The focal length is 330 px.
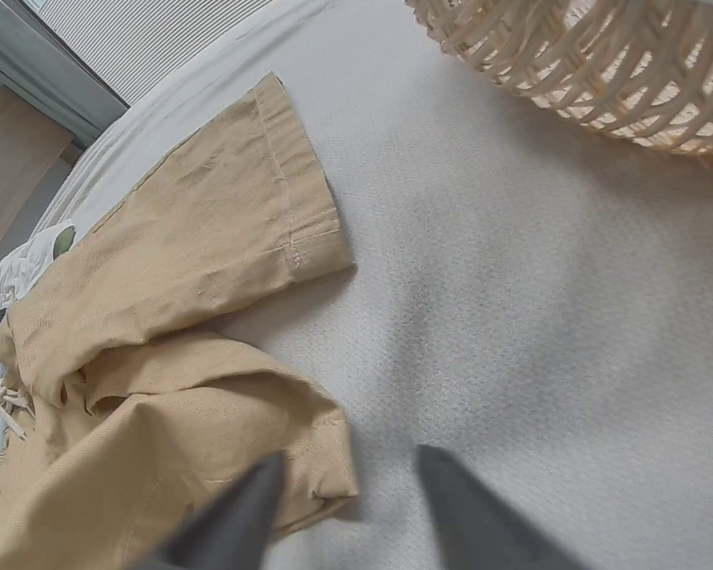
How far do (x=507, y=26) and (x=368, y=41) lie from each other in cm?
20.0

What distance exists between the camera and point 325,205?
0.133 metres

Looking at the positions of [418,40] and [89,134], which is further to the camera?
[89,134]

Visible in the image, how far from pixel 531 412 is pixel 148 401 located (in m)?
0.131

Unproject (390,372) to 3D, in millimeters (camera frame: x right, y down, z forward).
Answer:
(10, 24, 89)

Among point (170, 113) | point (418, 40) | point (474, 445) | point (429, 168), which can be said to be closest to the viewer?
point (474, 445)

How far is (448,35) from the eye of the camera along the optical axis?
88 millimetres

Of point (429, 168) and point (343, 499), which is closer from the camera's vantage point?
point (343, 499)

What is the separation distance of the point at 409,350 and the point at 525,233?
4.7 centimetres

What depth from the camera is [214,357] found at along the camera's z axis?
0.348 feet

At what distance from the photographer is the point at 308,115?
0.191m

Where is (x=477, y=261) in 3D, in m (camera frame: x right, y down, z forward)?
(0.035, -0.007, 0.091)

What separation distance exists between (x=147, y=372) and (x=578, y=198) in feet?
0.529

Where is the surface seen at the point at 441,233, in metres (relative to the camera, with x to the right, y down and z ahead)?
(0.027, -0.016, 0.101)

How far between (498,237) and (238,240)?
0.108m

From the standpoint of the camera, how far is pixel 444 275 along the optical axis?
0.309 ft

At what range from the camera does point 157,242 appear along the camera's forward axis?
0.180 m

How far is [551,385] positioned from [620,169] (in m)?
0.068

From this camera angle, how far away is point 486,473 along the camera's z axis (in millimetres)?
69

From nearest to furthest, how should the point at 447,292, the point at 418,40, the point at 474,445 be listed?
1. the point at 474,445
2. the point at 447,292
3. the point at 418,40

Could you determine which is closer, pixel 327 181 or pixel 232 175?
pixel 327 181

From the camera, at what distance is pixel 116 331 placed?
4.30 inches

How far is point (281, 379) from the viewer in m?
0.098
